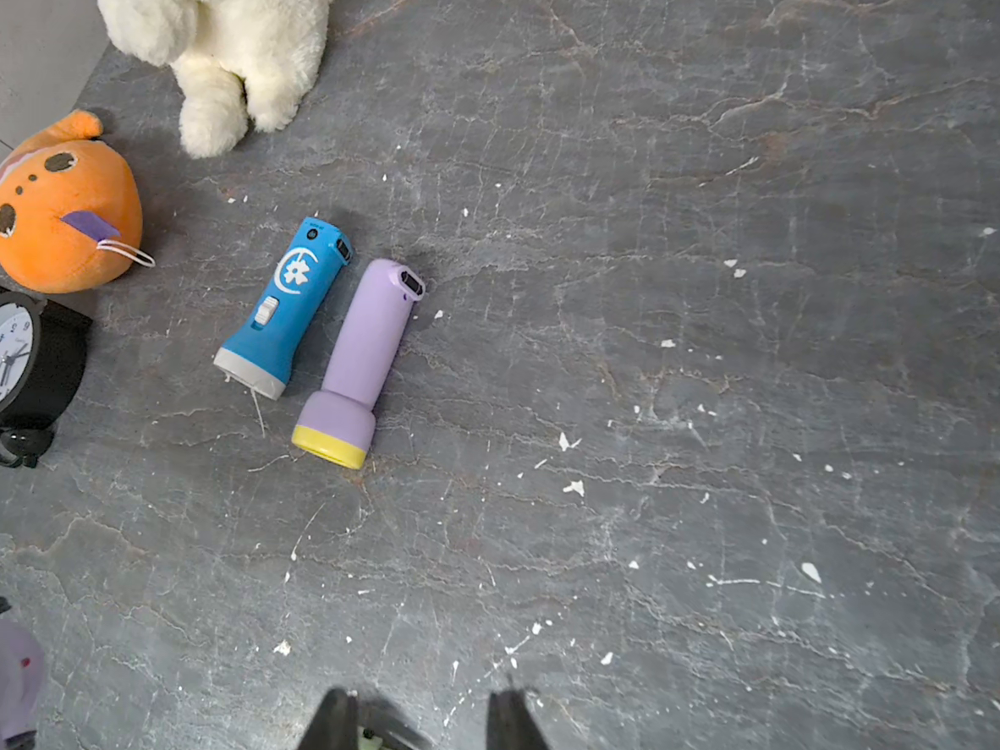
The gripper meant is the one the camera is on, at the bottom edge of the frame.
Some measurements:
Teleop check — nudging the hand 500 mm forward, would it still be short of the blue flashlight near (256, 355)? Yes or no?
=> no
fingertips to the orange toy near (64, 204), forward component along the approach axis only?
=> around 351 mm
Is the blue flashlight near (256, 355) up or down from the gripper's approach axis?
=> down
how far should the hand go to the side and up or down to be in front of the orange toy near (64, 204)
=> left: 260 mm / up: 18 mm
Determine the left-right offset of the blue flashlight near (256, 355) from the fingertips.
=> left: 109 mm
